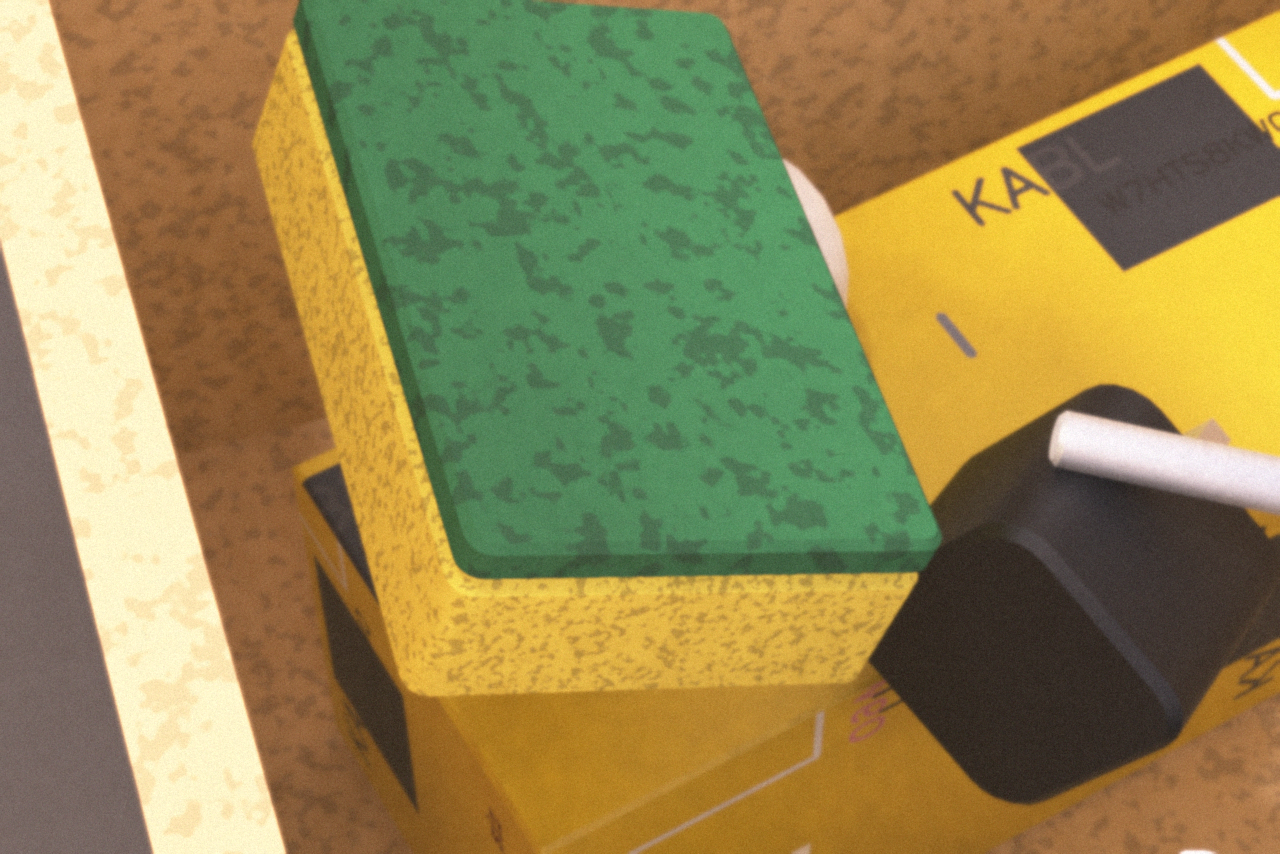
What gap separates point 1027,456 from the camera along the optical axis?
0.384m

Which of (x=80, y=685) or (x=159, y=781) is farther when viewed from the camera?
(x=80, y=685)

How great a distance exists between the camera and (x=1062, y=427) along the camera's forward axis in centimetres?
37.3

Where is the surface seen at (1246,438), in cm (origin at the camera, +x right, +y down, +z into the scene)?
(8.7, 0.2, 43.3)

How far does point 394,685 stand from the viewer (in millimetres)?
433

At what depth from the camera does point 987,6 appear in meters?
0.496

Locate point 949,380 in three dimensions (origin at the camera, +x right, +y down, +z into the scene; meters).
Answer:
(0.045, -0.007, 0.440)

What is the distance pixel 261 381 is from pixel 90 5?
97 millimetres

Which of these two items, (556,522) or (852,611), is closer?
(556,522)

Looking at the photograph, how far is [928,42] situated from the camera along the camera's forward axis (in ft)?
1.637

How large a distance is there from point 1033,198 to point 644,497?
0.151 m

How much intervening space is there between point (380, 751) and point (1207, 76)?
0.548 feet

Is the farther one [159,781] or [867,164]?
[867,164]

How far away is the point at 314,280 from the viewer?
361 millimetres

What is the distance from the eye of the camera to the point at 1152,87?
47.3cm

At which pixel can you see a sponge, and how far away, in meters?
(581,352), 0.339 meters

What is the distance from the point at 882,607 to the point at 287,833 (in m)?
0.166

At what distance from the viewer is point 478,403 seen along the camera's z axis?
0.329 metres
